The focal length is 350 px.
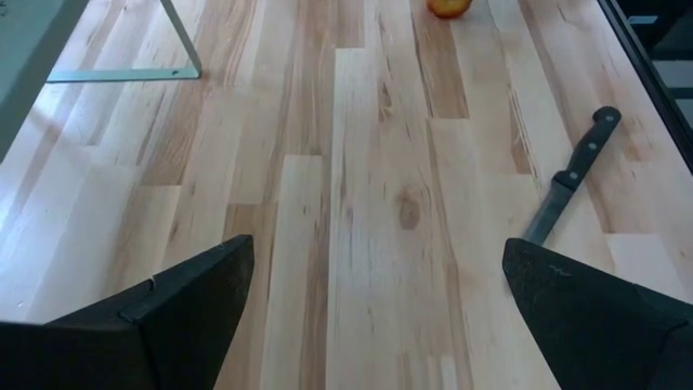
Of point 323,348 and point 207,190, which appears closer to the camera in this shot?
point 323,348

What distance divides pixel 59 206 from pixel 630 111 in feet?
1.773

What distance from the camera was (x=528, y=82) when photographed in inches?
14.31

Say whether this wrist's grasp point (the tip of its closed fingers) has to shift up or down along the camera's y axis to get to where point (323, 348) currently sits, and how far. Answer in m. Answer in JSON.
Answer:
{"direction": "down", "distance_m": 0.086}

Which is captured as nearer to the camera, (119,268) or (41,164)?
(119,268)

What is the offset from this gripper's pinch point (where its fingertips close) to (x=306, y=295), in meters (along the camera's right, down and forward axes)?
(-0.042, 0.053, 0.153)

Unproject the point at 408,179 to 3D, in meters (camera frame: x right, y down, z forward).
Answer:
(0.052, -0.017, 0.309)

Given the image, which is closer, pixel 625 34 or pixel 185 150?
pixel 185 150

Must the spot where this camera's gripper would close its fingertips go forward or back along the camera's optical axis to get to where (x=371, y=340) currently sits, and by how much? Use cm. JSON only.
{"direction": "forward", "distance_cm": 13.7}

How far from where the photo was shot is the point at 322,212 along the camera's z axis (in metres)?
0.295

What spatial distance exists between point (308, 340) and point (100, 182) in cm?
23.5

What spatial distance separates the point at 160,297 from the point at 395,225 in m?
0.233

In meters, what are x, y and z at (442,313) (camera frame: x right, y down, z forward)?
(0.068, 0.084, 0.254)

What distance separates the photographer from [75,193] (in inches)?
12.09

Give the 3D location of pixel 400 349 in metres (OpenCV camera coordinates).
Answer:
(0.035, 0.105, 0.243)

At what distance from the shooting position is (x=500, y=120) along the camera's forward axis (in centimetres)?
33.9

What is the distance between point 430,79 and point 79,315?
364 mm

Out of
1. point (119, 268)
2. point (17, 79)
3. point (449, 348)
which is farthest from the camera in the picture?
point (119, 268)

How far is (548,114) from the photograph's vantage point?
342mm

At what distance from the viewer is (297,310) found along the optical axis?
0.843 ft

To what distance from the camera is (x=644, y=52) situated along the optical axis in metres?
0.384

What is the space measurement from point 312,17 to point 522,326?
0.392m

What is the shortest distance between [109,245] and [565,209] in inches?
14.87

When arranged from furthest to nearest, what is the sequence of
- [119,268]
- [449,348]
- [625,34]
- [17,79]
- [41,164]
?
[625,34], [41,164], [119,268], [449,348], [17,79]

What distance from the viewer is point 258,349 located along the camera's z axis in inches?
9.63

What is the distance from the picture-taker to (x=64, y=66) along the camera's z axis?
1.264 ft

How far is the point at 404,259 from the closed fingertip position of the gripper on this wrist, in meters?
0.170
